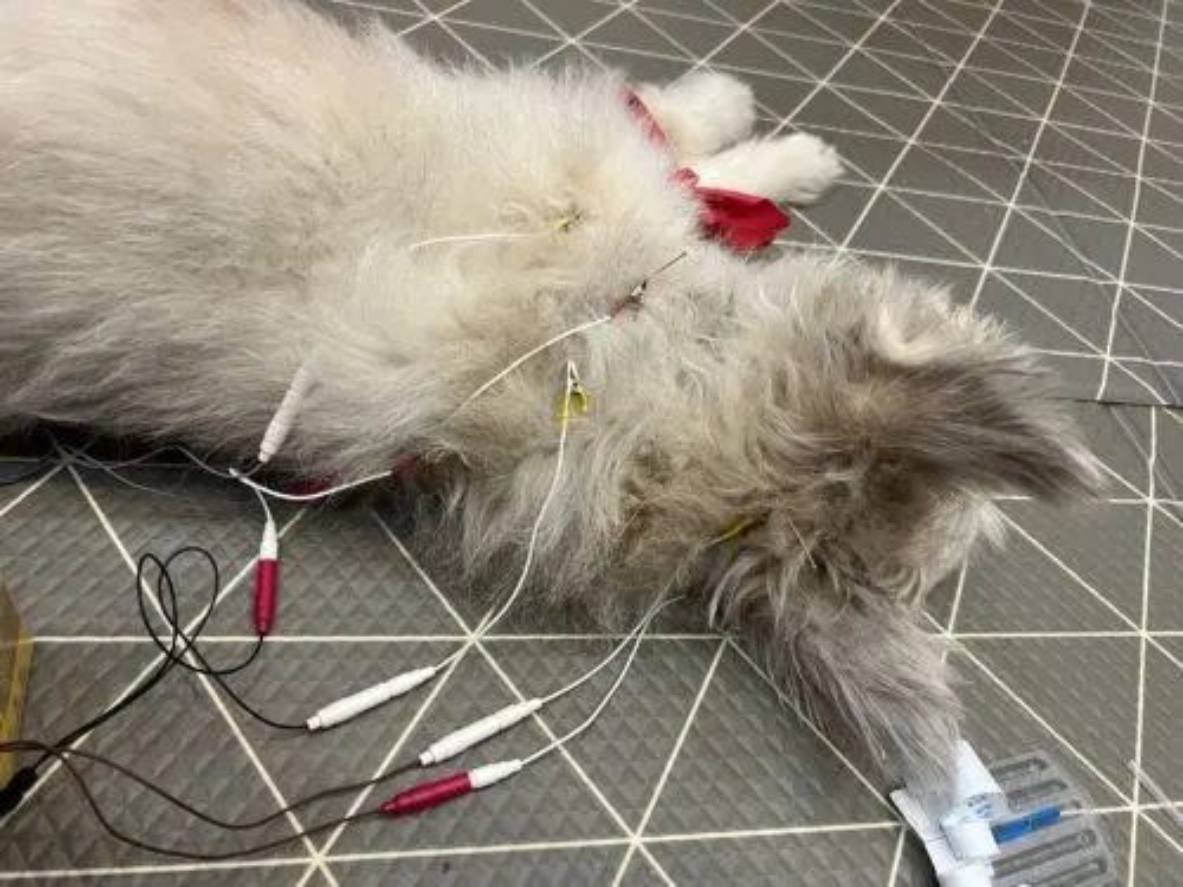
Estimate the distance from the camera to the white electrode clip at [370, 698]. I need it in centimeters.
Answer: 40.4cm.
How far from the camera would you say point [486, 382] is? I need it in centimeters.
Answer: 41.3cm.
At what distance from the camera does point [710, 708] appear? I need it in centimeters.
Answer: 43.4cm.
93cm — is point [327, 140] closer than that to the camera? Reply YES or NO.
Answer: YES.
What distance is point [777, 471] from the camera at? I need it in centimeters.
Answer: 41.9cm.
